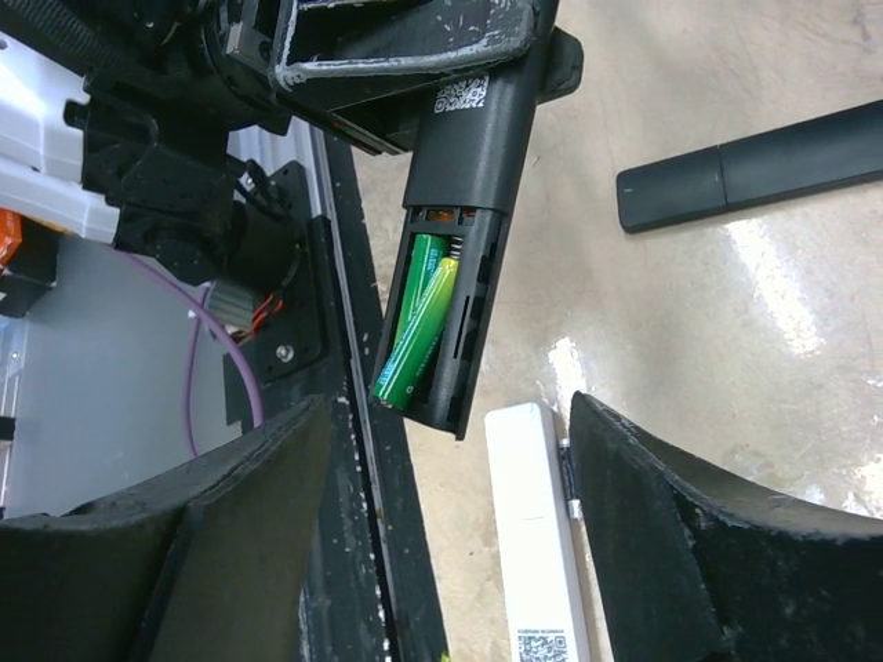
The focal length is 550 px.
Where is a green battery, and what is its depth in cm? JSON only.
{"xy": [409, 359], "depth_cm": 14.8}
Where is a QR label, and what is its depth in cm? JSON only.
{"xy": [461, 95], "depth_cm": 14.8}
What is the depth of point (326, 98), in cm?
17.1
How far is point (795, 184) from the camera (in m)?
0.267
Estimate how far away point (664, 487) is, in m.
0.082
